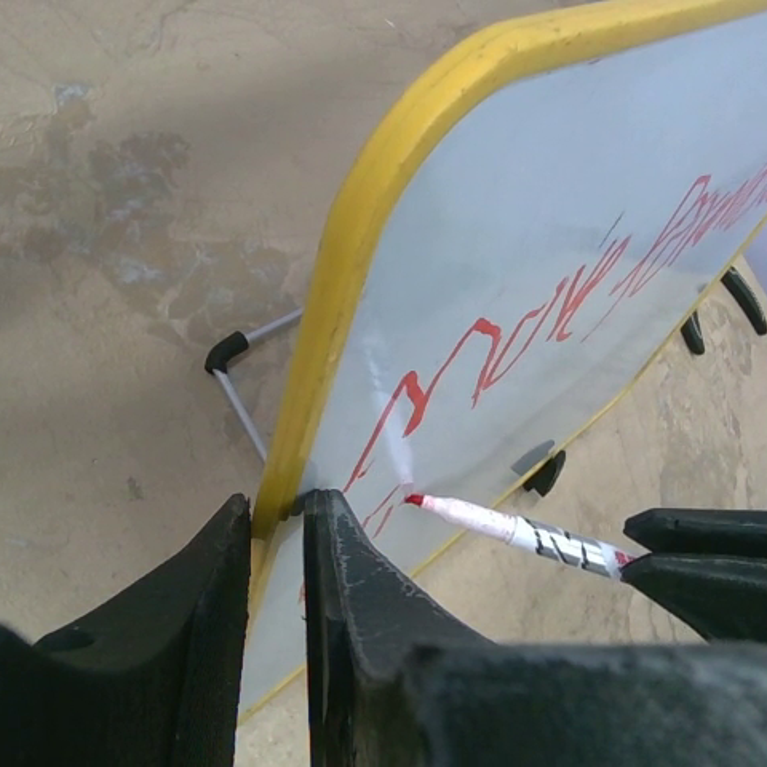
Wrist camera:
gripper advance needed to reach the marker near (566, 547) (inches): 0.9
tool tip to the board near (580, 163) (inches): 3.6
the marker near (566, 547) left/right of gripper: right
